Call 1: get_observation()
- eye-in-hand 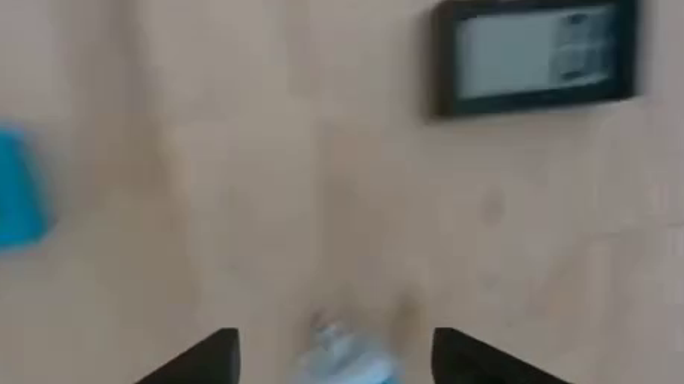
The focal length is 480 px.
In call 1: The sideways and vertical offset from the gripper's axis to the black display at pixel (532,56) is 6 cm to the right and 6 cm up.
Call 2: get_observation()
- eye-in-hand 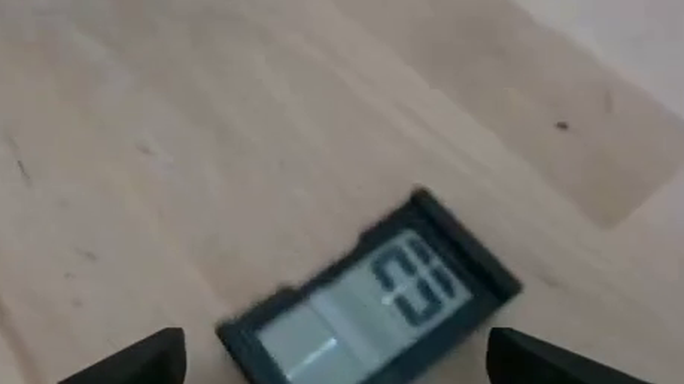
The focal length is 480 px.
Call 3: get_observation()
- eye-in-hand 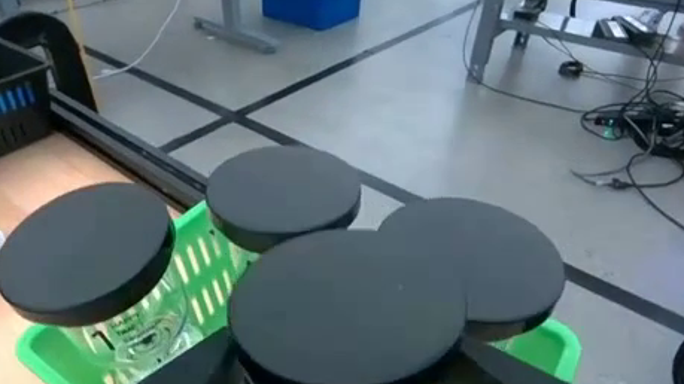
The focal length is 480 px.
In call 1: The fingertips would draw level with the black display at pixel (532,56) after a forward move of 6 cm.
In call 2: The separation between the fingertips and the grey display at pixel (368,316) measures 1 cm.
